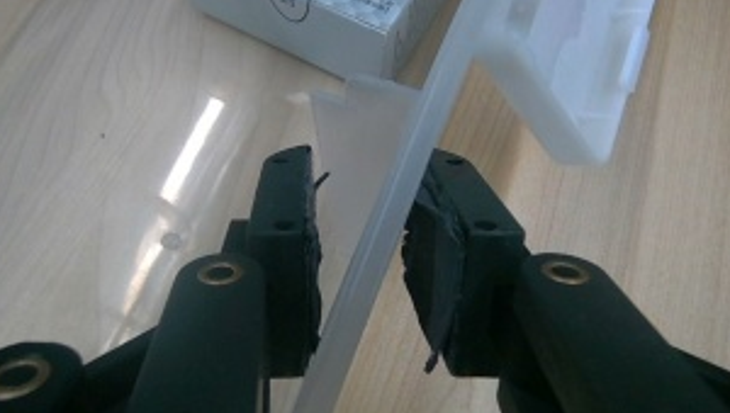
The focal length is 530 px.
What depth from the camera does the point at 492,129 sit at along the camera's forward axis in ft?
0.64

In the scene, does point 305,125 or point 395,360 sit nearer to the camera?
point 395,360

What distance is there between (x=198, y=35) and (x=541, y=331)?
0.19m

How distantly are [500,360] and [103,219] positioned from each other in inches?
5.83

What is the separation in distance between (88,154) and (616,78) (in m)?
0.17

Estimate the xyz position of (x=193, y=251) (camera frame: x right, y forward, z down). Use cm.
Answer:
(-5.8, 17.6, 1.5)

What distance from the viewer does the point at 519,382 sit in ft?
0.27

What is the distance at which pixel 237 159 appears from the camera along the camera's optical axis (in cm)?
18.9

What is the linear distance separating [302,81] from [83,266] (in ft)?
0.34

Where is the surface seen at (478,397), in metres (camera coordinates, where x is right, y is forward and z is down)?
(0.034, 0.161, 0.058)

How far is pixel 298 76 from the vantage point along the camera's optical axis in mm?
201

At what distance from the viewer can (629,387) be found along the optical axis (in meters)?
0.06

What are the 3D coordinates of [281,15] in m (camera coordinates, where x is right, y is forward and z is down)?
(-0.030, 0.184, -0.067)

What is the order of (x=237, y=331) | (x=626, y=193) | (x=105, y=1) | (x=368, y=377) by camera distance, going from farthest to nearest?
(x=105, y=1) → (x=626, y=193) → (x=368, y=377) → (x=237, y=331)

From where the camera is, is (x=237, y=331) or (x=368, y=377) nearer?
(x=237, y=331)

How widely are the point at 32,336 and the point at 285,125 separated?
11.1cm

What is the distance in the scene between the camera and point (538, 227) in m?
0.18

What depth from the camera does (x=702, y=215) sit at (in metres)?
0.18

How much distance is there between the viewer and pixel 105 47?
20.6cm

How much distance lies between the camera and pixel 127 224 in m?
0.18

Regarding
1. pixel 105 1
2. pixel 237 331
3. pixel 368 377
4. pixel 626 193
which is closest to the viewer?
pixel 237 331

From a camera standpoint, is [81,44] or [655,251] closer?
[655,251]
